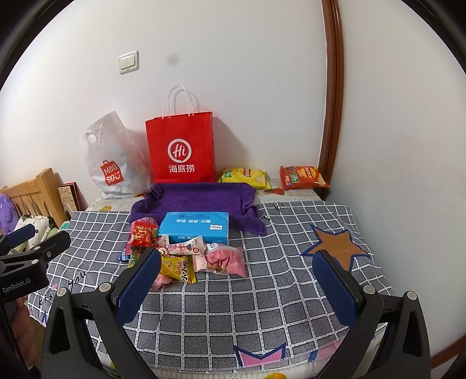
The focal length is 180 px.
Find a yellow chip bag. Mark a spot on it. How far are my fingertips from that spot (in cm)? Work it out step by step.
Where the fingertips would meet: at (238, 248), depth ≈ 12.9 cm
Yellow chip bag: at (254, 178), depth ≈ 65.6 cm
Forward = object depth - fingertip depth = 65.6 - 12.9 = 52.7 cm
Right of the fingertips ≈ 6.6 cm
Down from the fingertips ≈ -11.0 cm
Distance = √(forward² + right² + down²) = √(52.7² + 6.6² + (-11.0)²) = 54.2 cm
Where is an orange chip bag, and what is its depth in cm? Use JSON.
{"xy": [293, 177], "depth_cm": 66.7}
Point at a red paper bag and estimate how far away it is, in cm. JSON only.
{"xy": [180, 141], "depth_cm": 55.1}
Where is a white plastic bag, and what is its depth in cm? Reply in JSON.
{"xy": [114, 159], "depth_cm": 50.7}
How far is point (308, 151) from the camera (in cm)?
70.8
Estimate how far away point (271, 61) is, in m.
0.507
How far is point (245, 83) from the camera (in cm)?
55.3
